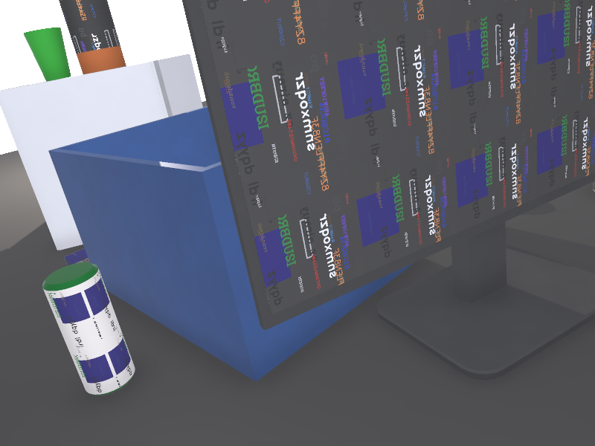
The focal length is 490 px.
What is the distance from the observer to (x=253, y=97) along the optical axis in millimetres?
344

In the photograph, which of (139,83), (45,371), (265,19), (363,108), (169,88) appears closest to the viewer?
(265,19)

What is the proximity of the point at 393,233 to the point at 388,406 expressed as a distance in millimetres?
152

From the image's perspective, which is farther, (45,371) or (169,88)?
(169,88)

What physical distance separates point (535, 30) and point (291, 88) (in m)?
0.263

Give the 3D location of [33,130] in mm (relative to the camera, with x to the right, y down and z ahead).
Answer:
(-478, -167, 881)

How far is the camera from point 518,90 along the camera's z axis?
46.7 cm

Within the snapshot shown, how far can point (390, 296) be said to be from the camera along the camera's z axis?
1.868 feet

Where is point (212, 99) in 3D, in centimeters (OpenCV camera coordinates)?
(-5.8, -8.4, 33.1)

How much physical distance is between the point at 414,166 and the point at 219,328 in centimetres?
25.2

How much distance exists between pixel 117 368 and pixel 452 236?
0.366 meters

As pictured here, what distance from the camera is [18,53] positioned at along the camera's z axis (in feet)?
8.089

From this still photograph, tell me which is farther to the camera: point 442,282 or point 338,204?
point 442,282

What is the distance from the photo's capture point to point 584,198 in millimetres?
749

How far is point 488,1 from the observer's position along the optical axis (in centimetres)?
42.3

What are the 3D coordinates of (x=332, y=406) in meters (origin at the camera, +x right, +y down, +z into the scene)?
(0.031, 0.165, 0.436)

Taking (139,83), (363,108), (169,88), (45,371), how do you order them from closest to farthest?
(363,108), (45,371), (139,83), (169,88)

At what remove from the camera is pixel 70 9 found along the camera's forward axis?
929 mm

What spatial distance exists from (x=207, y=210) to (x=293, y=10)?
0.179m

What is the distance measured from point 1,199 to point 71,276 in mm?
1228

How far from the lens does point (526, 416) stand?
1.276 ft

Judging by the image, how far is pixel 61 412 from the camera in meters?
0.497
